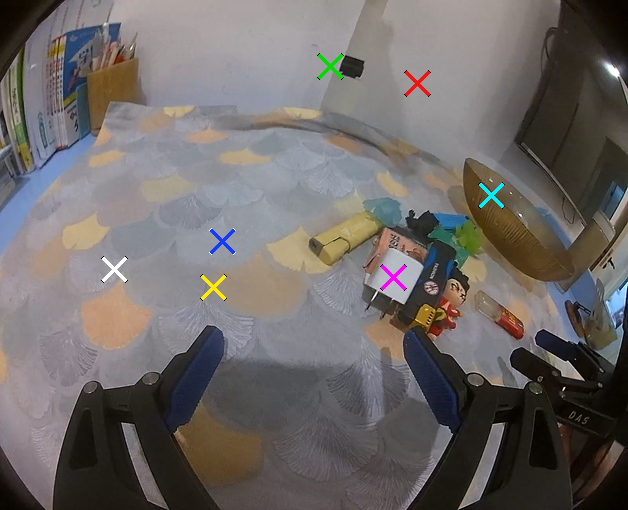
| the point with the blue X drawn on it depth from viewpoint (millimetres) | 169 |
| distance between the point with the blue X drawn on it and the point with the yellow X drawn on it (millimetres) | 40 |
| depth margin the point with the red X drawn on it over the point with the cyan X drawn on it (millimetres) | 87 |
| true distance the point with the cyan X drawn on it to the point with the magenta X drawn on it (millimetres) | 207 |
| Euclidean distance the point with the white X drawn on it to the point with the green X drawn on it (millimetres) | 402 |
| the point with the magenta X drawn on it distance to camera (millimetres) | 145 |
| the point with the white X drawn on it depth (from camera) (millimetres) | 127 |
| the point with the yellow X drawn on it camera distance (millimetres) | 143 |
